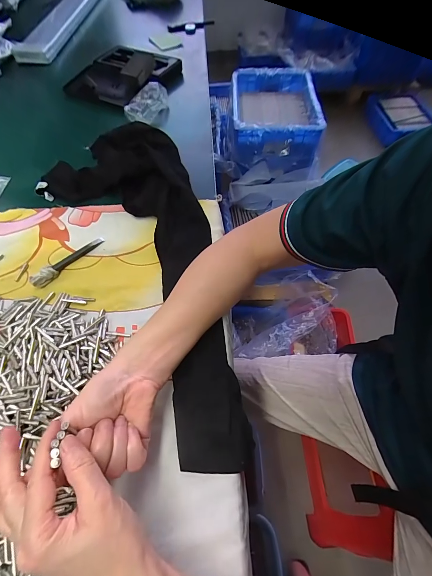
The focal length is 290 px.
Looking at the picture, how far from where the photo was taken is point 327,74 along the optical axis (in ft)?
4.96

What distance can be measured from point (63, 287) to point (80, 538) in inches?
10.88

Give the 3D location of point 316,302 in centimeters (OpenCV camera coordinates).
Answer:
(31.7, 4.7, 90.4)

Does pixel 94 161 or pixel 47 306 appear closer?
pixel 47 306

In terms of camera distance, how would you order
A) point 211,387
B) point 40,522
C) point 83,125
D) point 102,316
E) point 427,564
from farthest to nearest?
point 83,125
point 427,564
point 102,316
point 211,387
point 40,522

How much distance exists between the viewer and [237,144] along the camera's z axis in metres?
0.93

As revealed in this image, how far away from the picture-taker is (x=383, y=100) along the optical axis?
1734mm

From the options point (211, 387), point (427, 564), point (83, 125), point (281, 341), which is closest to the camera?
point (211, 387)

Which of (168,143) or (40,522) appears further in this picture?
(168,143)

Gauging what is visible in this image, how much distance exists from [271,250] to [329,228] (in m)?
0.07

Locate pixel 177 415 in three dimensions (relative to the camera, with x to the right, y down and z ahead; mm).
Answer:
(-38, 126, 285)

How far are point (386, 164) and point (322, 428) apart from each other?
1.505 ft

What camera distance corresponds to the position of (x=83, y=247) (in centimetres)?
40.6

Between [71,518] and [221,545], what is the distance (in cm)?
13.1

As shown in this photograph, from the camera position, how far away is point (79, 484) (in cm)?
19.5

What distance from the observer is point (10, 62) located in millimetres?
746

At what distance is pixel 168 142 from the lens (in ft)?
1.60

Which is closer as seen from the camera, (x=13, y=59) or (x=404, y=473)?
(x=404, y=473)

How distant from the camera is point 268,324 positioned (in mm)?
980

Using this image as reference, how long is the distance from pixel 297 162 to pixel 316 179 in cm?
10.1

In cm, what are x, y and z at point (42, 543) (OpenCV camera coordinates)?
(-10.4, 15.3, 17.3)

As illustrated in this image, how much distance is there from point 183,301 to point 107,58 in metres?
0.73

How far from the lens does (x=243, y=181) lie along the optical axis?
3.412ft
